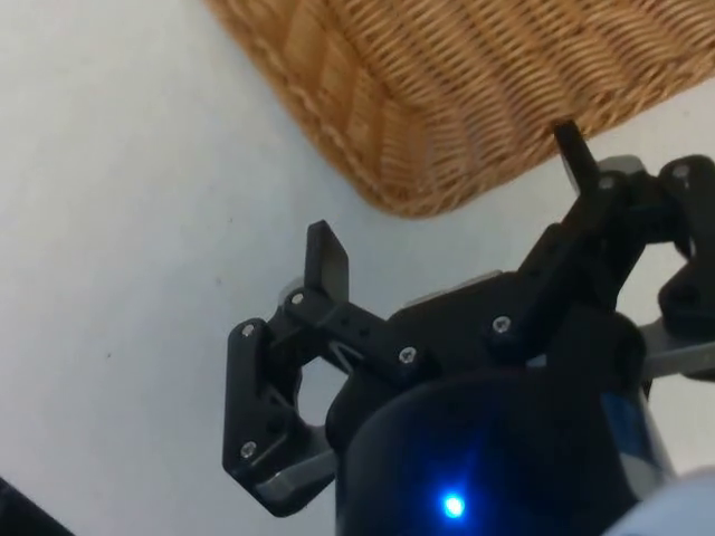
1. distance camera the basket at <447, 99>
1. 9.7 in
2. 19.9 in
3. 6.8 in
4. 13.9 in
4. 13.9 in
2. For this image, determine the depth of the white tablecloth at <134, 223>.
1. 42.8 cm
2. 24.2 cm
1. 42.8 cm
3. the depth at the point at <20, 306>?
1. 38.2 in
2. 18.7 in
2. 18.7 in
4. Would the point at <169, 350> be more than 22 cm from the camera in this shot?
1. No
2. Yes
2. Yes
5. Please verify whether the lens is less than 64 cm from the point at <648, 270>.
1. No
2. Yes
2. Yes
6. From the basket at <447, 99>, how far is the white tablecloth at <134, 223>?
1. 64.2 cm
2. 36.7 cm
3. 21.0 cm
3. 21.0 cm
